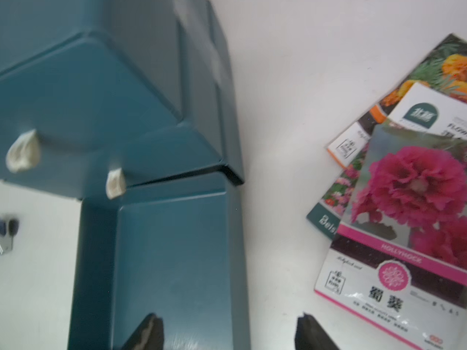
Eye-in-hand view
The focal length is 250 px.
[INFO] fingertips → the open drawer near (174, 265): 22.1 centimeters
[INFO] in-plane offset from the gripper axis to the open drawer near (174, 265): 6.0 centimeters to the left, then 12.9 centimeters down
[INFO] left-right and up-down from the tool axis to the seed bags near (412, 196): 17.6 centimeters to the right, then 2.3 centimeters down
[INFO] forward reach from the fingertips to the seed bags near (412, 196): 14.3 centimeters
